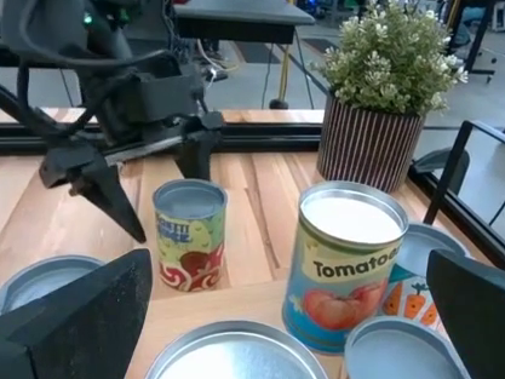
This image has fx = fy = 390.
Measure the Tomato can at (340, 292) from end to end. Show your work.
Actual size ≈ 11.4 cm
Opposite edges: (331, 352), (358, 184)
Size in pixels = √((358 - 331)² + (352 - 184)²) = 170 px
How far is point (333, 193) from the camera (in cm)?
26.2
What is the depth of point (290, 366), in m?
0.151
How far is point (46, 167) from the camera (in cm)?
31.5
